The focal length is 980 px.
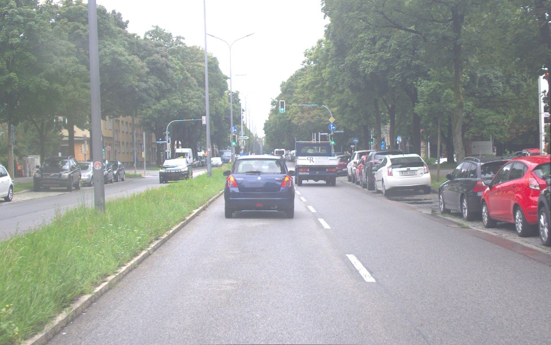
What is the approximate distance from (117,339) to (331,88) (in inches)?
2477

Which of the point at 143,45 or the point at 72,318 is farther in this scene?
the point at 143,45

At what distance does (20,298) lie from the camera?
25.0ft

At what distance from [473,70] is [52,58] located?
2258cm

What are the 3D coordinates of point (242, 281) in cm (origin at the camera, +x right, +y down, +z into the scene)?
(-38, 135, 1191)

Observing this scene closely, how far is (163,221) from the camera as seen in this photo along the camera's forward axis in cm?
1618

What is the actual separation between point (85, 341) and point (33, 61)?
4788 cm

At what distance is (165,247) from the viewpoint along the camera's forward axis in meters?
15.5

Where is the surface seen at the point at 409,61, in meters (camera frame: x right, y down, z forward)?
(6.06, -4.75, 43.72)

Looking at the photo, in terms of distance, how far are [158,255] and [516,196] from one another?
295 inches

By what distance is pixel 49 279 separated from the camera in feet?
27.4

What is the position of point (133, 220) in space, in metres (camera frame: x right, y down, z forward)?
(-2.16, 0.79, 15.16)

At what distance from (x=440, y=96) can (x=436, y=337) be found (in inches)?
1335

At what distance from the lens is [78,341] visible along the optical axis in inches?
316

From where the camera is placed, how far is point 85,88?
56.5m

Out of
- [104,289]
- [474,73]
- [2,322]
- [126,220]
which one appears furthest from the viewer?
[474,73]

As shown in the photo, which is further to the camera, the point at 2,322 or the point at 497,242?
the point at 497,242

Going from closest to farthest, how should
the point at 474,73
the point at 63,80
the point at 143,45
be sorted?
the point at 474,73 → the point at 63,80 → the point at 143,45

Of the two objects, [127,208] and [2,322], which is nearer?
[2,322]

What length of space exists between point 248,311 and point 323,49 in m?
64.5

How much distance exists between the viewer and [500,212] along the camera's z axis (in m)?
19.9

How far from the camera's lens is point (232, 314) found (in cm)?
944

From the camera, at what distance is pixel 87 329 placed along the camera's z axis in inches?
339
